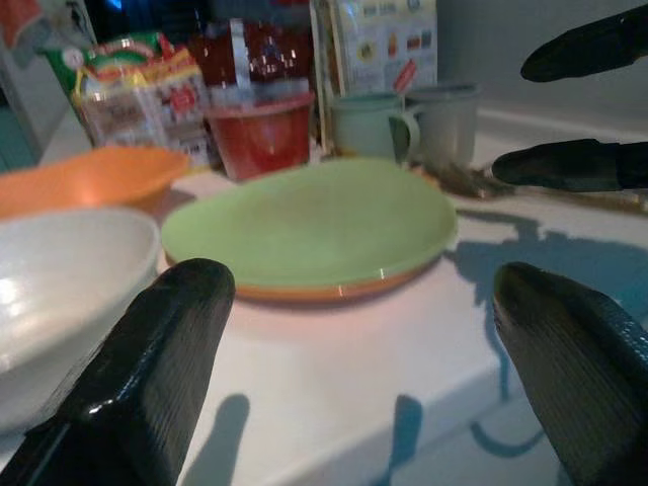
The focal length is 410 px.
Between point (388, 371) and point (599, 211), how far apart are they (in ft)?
0.82

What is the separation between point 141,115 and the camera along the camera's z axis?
1.574 ft

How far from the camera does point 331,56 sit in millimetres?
499

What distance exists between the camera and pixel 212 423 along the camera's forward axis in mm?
194

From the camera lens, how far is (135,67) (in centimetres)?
50.0

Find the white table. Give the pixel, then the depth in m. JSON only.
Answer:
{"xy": [334, 404], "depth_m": 0.198}

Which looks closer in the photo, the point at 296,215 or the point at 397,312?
the point at 397,312

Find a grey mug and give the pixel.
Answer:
[446,118]

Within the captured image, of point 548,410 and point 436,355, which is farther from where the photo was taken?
point 436,355

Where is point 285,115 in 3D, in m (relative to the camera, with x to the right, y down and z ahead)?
(-0.044, -0.139, 0.450)

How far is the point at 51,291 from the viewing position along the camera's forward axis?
0.796 feet

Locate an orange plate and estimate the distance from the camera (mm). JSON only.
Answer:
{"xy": [305, 295], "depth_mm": 244}

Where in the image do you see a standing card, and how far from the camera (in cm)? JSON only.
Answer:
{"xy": [381, 45], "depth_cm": 48.9}

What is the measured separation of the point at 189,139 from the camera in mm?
516

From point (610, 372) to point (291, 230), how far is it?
0.30 meters

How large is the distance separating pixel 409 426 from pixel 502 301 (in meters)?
0.13

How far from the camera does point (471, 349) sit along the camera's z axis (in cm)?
22.1

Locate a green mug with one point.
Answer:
[370,122]

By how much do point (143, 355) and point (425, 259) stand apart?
208mm

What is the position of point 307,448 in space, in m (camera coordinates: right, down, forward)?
(-0.008, 0.090, 0.180)

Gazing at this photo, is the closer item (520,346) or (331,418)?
(520,346)

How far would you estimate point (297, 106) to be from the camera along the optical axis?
44.9 cm
